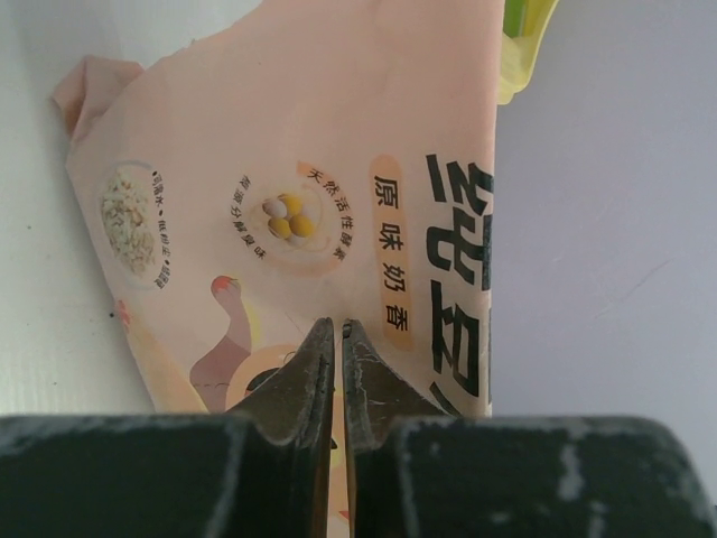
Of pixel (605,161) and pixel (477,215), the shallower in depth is pixel (477,215).
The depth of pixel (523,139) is 72.7cm.
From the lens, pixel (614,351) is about 73.8cm away.
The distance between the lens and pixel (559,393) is 79.2cm.
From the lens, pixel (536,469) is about 3.2cm away.
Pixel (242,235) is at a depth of 16.2cm.
